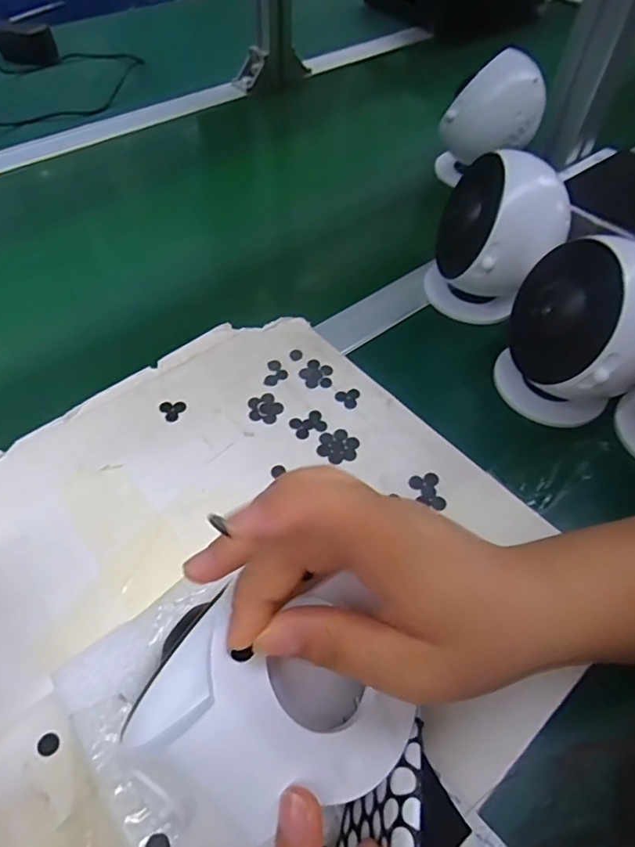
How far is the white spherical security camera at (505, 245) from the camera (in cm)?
44.2
